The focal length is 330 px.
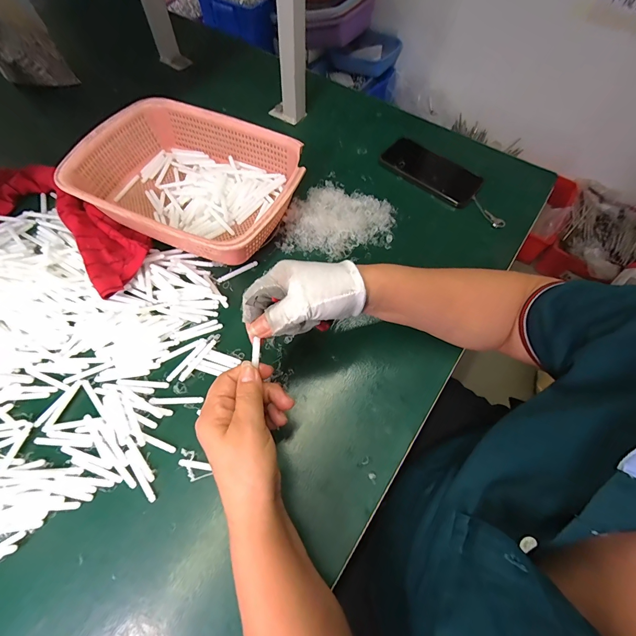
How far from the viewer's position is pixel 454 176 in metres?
0.529

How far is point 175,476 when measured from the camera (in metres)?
0.334

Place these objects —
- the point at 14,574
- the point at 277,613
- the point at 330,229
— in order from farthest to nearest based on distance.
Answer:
1. the point at 330,229
2. the point at 14,574
3. the point at 277,613

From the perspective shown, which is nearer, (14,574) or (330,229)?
(14,574)

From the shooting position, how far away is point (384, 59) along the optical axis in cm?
136.0

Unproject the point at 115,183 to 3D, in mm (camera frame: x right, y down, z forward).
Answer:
(-304, -201, 489)

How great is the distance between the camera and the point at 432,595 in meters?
0.230

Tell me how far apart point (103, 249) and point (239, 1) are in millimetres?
1390

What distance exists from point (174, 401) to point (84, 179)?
0.333m

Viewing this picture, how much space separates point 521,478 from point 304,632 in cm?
18.7

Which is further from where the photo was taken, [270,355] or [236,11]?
[236,11]

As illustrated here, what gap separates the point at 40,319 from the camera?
0.398 m

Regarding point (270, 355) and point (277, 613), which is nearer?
point (277, 613)

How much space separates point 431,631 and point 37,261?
0.568 meters

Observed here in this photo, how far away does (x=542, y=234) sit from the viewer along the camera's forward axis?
1290 mm

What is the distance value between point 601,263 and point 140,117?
4.753 feet

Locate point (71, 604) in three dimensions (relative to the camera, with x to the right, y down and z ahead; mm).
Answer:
(-218, 253, 287)

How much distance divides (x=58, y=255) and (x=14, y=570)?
13.86 inches

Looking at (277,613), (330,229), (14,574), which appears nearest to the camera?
(277,613)

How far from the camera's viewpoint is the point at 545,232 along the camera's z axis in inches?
51.12

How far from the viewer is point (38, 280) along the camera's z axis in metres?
0.412

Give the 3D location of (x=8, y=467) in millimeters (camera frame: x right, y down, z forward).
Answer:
(-314, 151, 330)

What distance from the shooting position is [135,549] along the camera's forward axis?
30.7 cm
